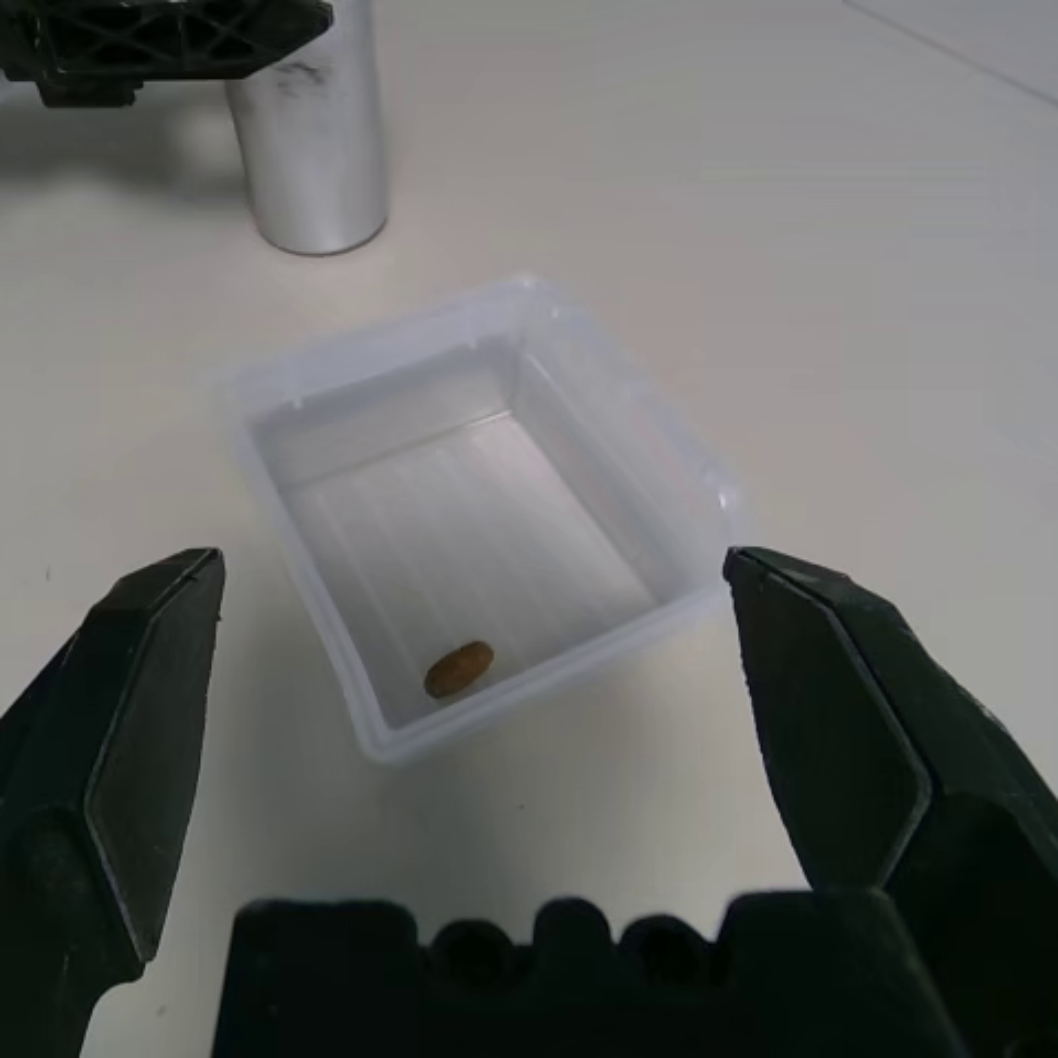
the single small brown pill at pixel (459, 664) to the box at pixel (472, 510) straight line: 2.3 in
